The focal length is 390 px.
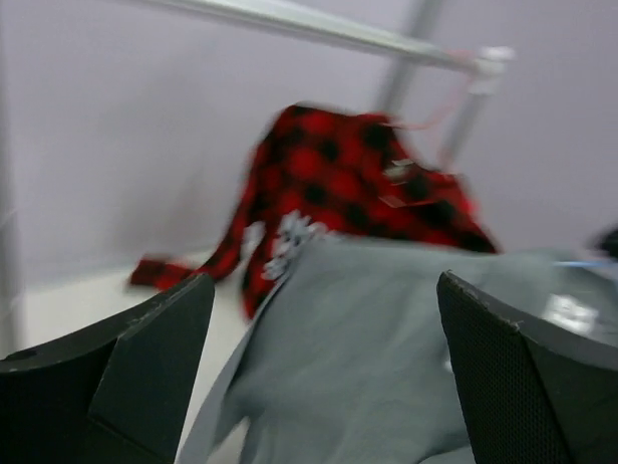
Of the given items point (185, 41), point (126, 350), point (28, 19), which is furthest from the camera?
point (185, 41)

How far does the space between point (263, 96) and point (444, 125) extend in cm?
38.5

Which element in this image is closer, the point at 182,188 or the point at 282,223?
the point at 282,223

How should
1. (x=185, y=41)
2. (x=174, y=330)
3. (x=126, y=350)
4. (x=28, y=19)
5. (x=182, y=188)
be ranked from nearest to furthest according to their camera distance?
(x=126, y=350), (x=174, y=330), (x=28, y=19), (x=185, y=41), (x=182, y=188)

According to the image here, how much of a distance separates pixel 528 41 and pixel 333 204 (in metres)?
0.45

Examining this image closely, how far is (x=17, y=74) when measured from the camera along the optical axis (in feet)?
1.68

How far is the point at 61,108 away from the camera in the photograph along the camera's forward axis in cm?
56.9

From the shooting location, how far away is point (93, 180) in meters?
0.66

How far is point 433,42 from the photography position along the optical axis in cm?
78.6

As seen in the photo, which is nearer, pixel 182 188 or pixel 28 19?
pixel 28 19

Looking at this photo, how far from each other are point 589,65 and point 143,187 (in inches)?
30.80

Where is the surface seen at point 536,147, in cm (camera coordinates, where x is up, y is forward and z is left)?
(15.4, 69.6, -41.2)

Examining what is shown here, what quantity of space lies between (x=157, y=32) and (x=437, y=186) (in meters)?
0.48

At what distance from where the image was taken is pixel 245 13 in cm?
30.9

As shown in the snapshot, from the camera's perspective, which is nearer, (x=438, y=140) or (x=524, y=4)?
(x=524, y=4)

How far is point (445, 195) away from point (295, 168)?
224 millimetres

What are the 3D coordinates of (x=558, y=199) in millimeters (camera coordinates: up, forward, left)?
(59, 691, -450)

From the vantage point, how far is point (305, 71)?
0.84 meters

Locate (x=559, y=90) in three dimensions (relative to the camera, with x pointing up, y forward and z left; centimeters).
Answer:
(23.8, 64.3, -42.2)

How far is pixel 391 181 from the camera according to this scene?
55.7 cm

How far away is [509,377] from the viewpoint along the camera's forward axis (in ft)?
0.29

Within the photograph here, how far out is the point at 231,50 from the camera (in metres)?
0.70

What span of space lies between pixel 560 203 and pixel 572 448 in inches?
29.47
